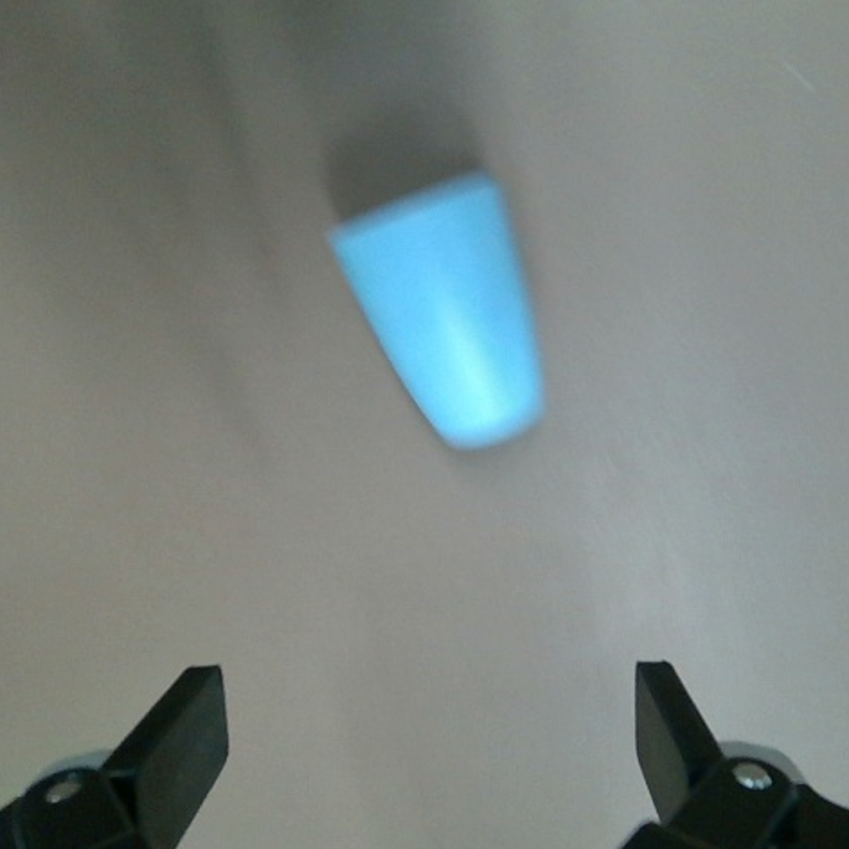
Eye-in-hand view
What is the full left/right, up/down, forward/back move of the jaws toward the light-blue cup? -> 0 inches to the left, 4 inches up, 5 inches forward.
